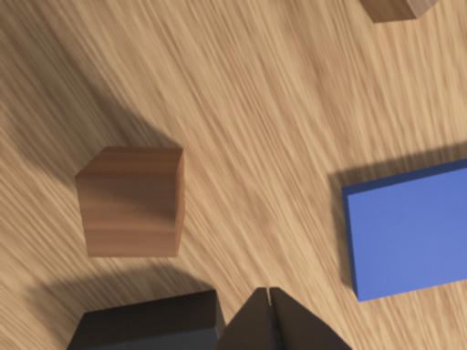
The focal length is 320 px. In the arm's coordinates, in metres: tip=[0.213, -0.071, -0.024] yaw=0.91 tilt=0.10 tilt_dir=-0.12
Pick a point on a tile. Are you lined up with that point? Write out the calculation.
Tile: at (407, 231)
Going straight down, the gripper lands at: (252, 216)
Error right in the picture ≈ 0.077 m
Error up in the picture ≈ -0.006 m
Picture right, in the arm's axes = (cos(yaw), sin(yaw)) = (cos(0.91), sin(0.91)) = (0.614, 0.790)
Picture up, in the arm's axes = (-sin(yaw), cos(yaw)) = (-0.790, 0.614)
Move = error right × picture right + error up × picture up = 0.077 × (0.614, 0.790) + (-0.006) × (-0.790, 0.614) = (0.052, 0.057) m
Goal = tip + move = (0.213, -0.071) + (0.052, 0.057) = (0.265, -0.014) m
Distance to move = √(0.052² + 0.057²) = 0.077 m
Lined up (within 0.02 m)? 0.077 ≥ 0.02, so no
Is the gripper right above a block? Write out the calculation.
Block: at (133, 201)
Going straight down, the gripper lands at: (252, 216)
Error right in the picture ≈ -0.048 m
Error up in the picture ≈ 0.030 m
Picture right, in the arm's axes = (cos(yaw), sin(yaw)) = (cos(0.91), sin(0.91)) = (0.614, 0.790)
Picture up, in the arm's axes = (-sin(yaw), cos(yaw)) = (-0.790, 0.614)
Move = error right × picture right + error up × picture up = -0.048 × (0.614, 0.790) + 0.030 × (-0.790, 0.614) = (-0.053, -0.020) m
Goal = tip + move = (0.213, -0.071) + (-0.053, -0.020) = (0.160, -0.091) m
Distance to move = √((-0.053)² + (-0.020)²) = 0.057 m
Lined up (within 0.02 m)? 0.057 ≥ 0.02, so no
